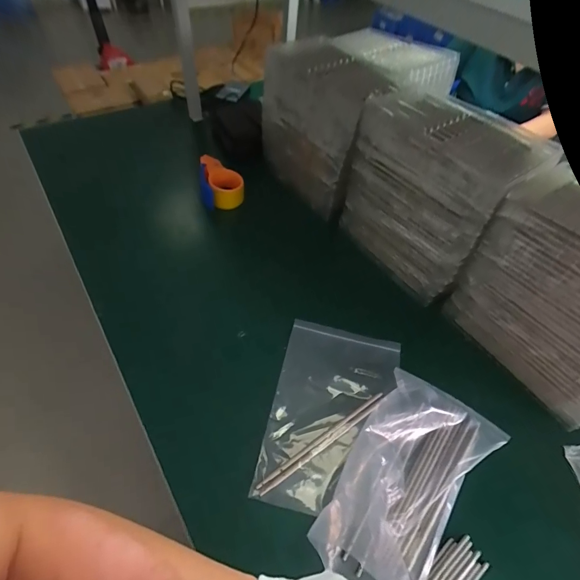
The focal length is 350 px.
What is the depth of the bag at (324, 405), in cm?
56.5
